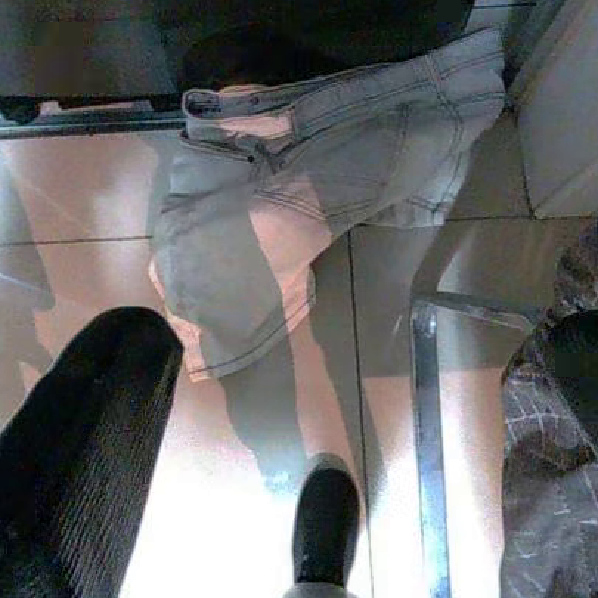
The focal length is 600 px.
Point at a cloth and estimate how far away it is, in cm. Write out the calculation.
Location: (353, 157)
Edges: (153, 244), (463, 180)
Apparent span = √((463 − 153)² + (244 − 180)²) = 317 px
Actual span ≈ 33.2 cm
Depth = focal length × actual span ÷ apparent span = 600 × 33.2 ÷ 317 = 62.8 cm
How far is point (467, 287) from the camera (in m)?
0.66
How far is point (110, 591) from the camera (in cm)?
7.3
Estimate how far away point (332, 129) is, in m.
0.62
